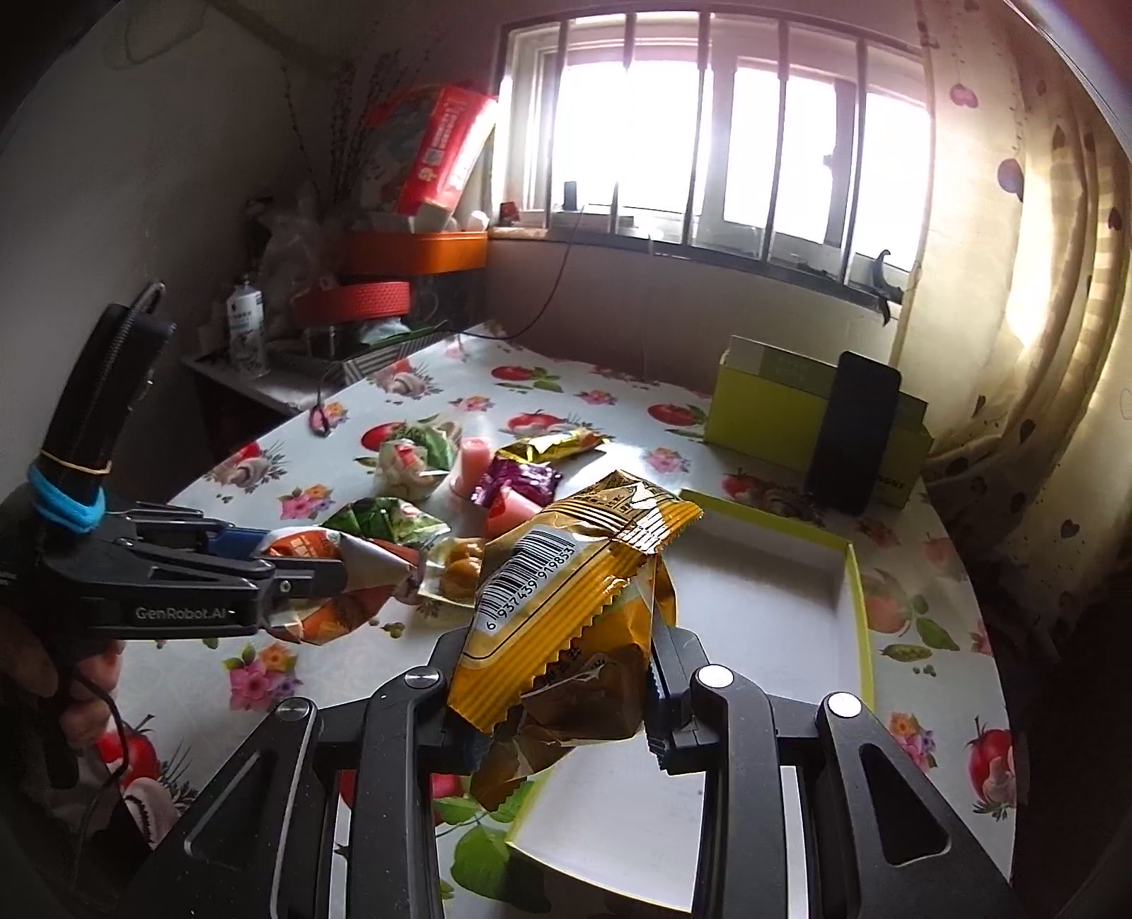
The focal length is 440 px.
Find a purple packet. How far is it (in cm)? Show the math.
Location: (536, 480)
Edge pixels: (480, 480), (555, 492)
Span in pixels = sqrt((555 - 480)^2 + (492 - 480)^2) = 76 px
Actual span ≈ 6.4 cm
Depth = focal length * actual span / span in pixels = 440 * 6.4 / 76 = 37.1 cm
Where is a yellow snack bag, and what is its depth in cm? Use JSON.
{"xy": [552, 572], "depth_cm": 8.8}
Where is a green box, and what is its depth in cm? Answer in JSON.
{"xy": [772, 394], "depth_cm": 43.3}
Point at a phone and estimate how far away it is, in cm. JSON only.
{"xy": [855, 432], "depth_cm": 37.8}
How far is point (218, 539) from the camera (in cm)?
16.4
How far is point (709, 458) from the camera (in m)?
0.46
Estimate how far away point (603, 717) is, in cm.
7.9
